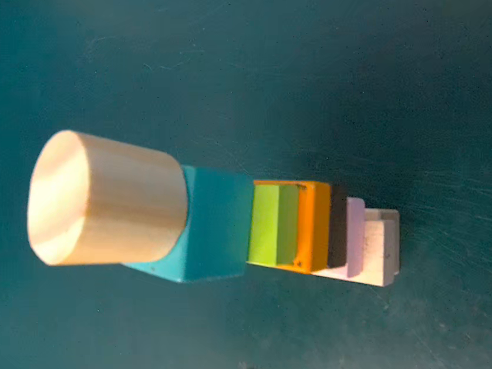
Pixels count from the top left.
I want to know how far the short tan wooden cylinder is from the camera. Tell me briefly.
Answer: Close to 9.1cm.
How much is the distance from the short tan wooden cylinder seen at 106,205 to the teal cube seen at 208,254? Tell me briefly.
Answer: Roughly 3.6cm in a straight line.
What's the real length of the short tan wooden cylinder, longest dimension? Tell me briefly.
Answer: I'd put the short tan wooden cylinder at 4.1cm.
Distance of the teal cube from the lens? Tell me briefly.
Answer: Its depth is about 11.5cm.
